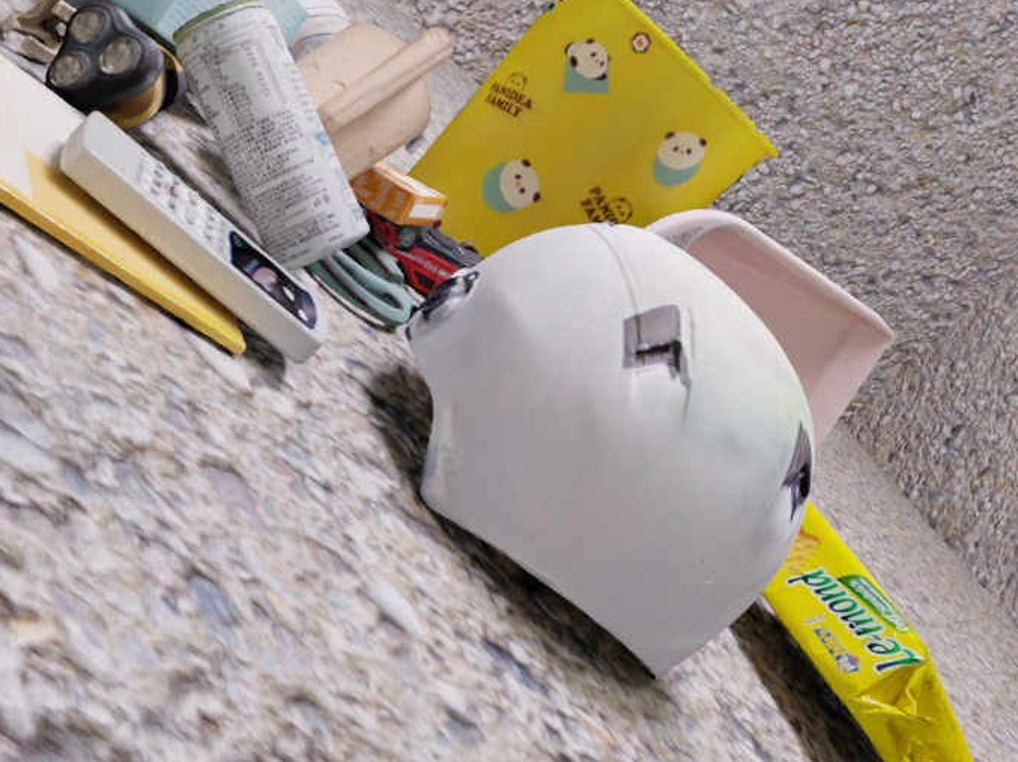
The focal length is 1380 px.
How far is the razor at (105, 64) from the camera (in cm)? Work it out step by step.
Edges: (67, 19), (172, 104)
Real size across the line of sight: about 7.5 cm
Apparent size = sqrt((172 - 67)^2 + (104 - 19)^2) = 135 px
Depth = focal length * real size / apparent size = 1380 * 7.5 / 135 = 76.7 cm
